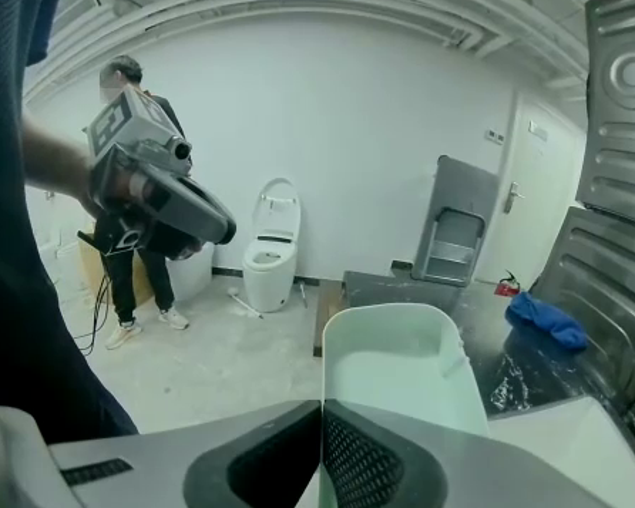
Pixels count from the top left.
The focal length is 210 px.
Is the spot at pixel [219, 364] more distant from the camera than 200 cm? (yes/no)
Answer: No.
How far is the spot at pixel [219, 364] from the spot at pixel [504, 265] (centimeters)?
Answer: About 303.1 cm apart.
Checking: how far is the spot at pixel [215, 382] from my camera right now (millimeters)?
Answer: I'd say 1015 mm.
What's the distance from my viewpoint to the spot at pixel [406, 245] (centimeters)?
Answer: 205.7 cm, roughly.
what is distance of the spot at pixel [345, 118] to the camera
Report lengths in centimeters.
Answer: I'd estimate 177.6 cm.
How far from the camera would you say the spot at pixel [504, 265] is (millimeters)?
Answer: Its depth is about 2072 mm.
